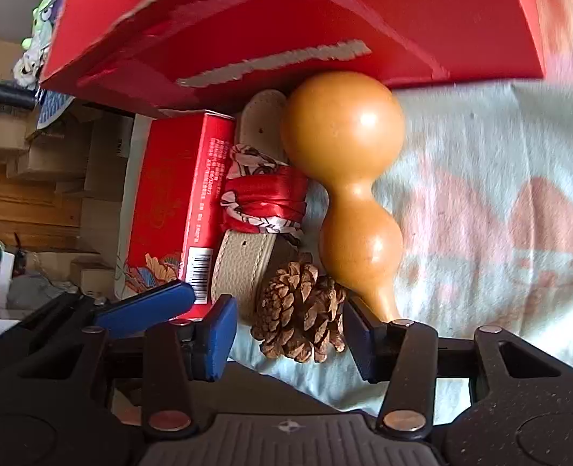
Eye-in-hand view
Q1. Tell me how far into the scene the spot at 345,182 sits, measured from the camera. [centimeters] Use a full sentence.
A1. Relative to the camera, the spot at 345,182 sits at a depth of 16.6 cm.

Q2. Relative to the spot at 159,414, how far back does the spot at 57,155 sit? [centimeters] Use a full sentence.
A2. Subtracting the depth of the spot at 159,414 from that of the spot at 57,155 gives 90.0 cm.

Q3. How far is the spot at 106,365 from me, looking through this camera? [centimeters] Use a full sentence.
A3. The distance from the camera to the spot at 106,365 is 7.9 cm.

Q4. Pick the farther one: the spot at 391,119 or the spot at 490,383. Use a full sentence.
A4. In terms of distance to the camera, between the spot at 391,119 and the spot at 490,383 the larger belongs to the spot at 391,119.

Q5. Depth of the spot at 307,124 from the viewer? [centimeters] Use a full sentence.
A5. The spot at 307,124 lies at roughly 15.9 cm from the camera.

